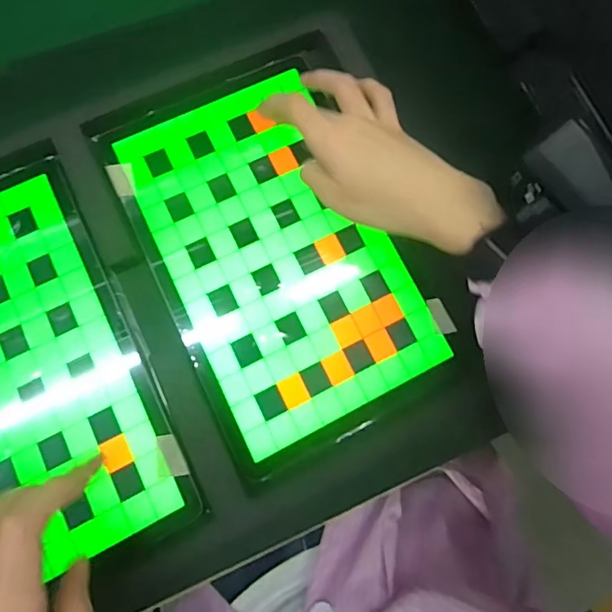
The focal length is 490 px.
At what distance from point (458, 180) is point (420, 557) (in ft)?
0.962

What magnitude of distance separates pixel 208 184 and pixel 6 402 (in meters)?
0.188

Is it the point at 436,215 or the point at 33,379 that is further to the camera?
the point at 33,379

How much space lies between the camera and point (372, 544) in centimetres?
41.8

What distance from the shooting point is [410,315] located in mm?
348

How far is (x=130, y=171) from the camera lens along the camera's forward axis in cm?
32.9

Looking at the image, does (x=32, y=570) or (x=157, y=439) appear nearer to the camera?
(x=32, y=570)

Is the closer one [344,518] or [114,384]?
[114,384]

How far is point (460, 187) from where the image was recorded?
26.9cm

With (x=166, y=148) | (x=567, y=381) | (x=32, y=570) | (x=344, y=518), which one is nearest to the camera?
(x=32, y=570)

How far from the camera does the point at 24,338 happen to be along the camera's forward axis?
12.30 inches

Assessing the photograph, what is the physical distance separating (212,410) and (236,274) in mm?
88

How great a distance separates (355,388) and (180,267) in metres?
0.141

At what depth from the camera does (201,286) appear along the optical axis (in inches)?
13.02

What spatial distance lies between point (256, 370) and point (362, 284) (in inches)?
3.63

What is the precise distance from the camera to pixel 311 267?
1.118ft

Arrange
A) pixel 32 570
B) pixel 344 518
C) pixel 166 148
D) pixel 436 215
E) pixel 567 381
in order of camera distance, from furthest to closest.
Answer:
pixel 344 518 > pixel 166 148 > pixel 567 381 > pixel 436 215 > pixel 32 570

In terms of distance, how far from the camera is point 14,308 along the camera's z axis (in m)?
0.313

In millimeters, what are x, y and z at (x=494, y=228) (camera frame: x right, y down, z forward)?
(98, -42, 263)

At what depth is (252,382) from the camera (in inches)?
13.01

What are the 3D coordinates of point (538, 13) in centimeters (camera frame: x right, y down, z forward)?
(15.6, -19.6, 31.6)

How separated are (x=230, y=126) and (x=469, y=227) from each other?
18.4cm

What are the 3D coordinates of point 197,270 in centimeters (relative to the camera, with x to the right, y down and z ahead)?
(-7.4, -2.5, 33.1)
